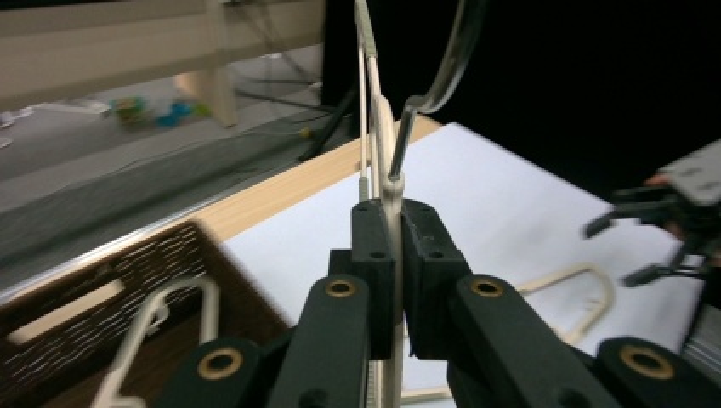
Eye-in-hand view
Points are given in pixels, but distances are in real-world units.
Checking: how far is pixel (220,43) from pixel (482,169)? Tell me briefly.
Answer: ~133.6 centimetres
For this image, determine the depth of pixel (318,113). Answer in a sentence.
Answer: It's 201.0 centimetres away.
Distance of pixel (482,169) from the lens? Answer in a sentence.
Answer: The depth is 68.3 centimetres.
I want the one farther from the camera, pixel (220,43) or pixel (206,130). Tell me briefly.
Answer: pixel (206,130)
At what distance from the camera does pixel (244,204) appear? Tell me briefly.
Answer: About 58.3 centimetres from the camera.
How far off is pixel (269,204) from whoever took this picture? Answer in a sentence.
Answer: It's 58.9 centimetres away.
